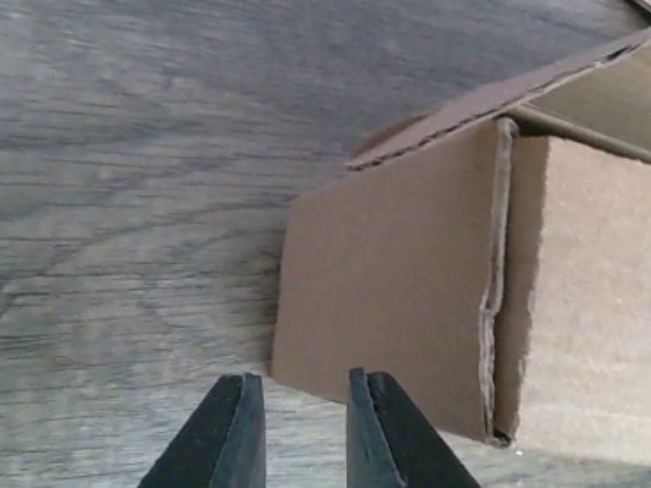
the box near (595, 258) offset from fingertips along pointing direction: 2.1 cm.
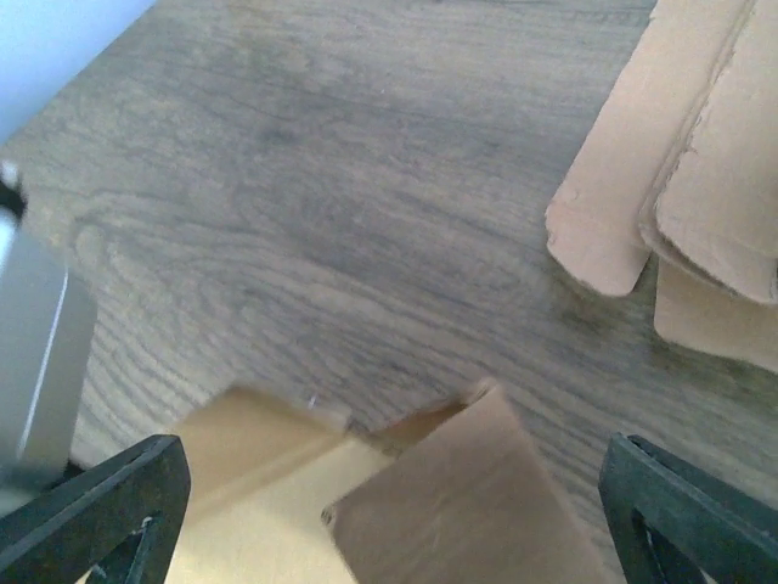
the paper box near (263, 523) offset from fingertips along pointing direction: 4.5 cm.
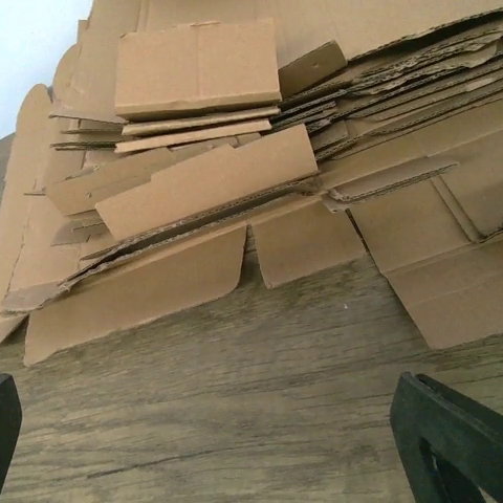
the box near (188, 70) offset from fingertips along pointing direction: 16.9 cm.
